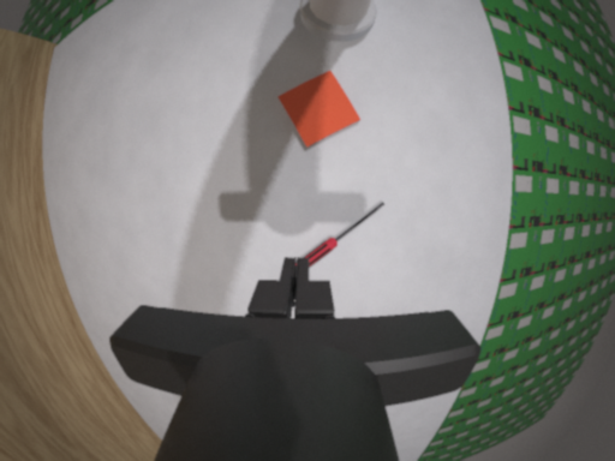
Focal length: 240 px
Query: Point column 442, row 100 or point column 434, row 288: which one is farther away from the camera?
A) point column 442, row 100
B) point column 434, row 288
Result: B) point column 434, row 288
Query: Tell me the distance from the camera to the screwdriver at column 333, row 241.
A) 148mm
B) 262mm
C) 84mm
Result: B) 262mm
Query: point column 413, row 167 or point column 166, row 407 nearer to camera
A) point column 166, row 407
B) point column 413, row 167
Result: B) point column 413, row 167
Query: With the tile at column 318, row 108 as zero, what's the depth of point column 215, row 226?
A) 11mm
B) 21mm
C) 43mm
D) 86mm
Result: C) 43mm
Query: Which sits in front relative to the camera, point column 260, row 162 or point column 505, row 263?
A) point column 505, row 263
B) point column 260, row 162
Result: B) point column 260, row 162
